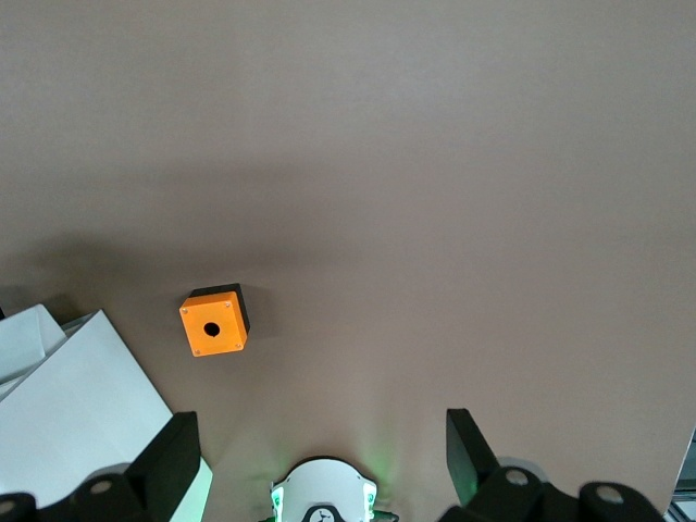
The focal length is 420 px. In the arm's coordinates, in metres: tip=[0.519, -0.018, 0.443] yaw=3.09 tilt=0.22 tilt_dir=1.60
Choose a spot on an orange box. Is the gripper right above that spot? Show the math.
Orange box: pixel (213, 312)
Spot straight below the gripper: (333, 200)
Gap right in the image ≈ -0.164 m
Gap up in the image ≈ -0.138 m
Image right, in the arm's axes = (cos(yaw), sin(yaw)) = (cos(3.09), sin(3.09)) = (-0.999, 0.052)
Image up, in the arm's axes = (-sin(yaw), cos(yaw)) = (-0.052, -0.999)
Move = gap right * image right + gap up * image up = -0.164 * (-0.999, 0.052) + (-0.138) * (-0.052, -0.999) = (0.171, 0.129) m
Target = tip + move = (0.519, -0.018) + (0.171, 0.129) = (0.690, 0.111) m
Length of the move = sqrt(0.171^2 + 0.129^2) = 0.214 m
Lined up (within 0.02 m)? 0.214 >= 0.02, so no
